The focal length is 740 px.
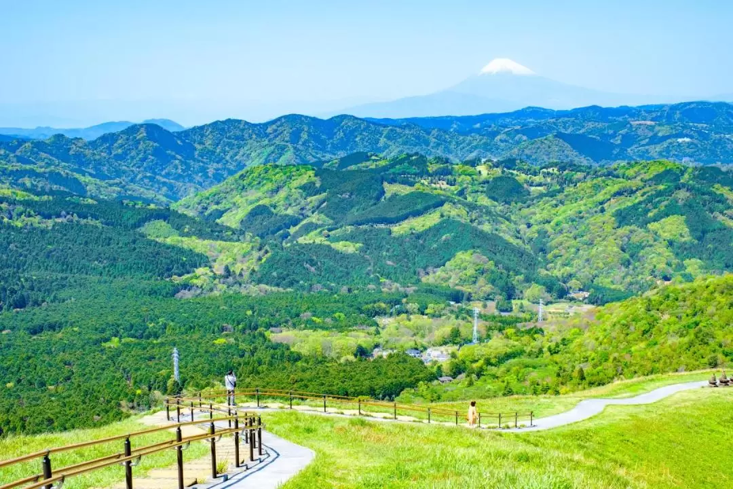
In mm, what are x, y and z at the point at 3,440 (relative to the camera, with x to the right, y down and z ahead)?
(-18369, 9896, 37406)

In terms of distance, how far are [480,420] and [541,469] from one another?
32.4 metres

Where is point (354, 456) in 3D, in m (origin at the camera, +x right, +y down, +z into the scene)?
(-0.50, 8.99, 31.36)

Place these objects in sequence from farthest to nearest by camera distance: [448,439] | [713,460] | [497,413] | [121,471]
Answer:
[497,413] > [713,460] > [448,439] > [121,471]

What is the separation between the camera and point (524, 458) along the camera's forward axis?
30.3 m

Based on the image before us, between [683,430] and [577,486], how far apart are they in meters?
35.4

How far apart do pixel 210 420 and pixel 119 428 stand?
1947 centimetres

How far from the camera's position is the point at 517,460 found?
2989 centimetres

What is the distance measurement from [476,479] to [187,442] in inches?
384

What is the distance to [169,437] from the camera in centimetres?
3916

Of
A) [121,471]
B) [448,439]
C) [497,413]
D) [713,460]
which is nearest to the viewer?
[121,471]

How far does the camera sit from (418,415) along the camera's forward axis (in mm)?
57750

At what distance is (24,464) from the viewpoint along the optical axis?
2925 centimetres

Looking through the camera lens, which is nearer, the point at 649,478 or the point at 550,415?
the point at 649,478

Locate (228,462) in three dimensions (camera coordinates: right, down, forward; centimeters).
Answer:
(-544, 856, 2914)

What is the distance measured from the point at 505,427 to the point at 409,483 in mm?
30602

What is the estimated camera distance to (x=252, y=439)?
3025cm

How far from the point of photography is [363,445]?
34.4m

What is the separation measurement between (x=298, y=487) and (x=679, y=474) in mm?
28274

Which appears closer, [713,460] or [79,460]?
[79,460]

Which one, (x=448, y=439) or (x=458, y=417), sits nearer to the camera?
(x=448, y=439)

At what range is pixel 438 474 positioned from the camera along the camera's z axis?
84.1 feet

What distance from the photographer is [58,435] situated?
4031cm
